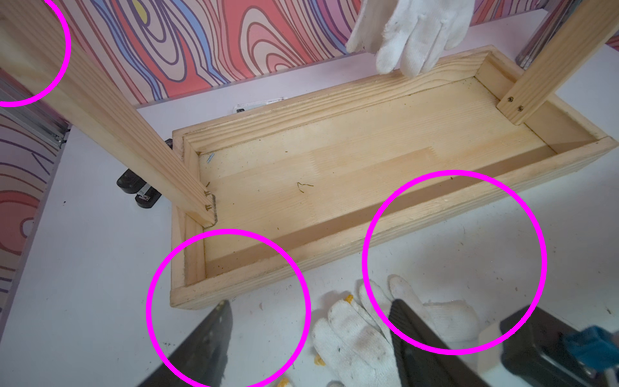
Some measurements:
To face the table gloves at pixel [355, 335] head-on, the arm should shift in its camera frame down.
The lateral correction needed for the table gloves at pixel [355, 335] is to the right.
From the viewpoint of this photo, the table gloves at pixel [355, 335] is 9.1 in away.
